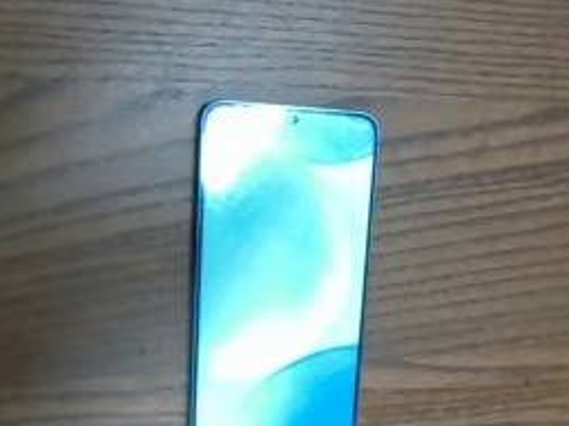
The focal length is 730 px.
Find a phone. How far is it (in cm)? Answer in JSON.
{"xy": [284, 157], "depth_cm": 29.9}
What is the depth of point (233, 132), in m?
0.290
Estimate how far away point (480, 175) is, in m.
0.339
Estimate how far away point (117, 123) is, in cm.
28.5
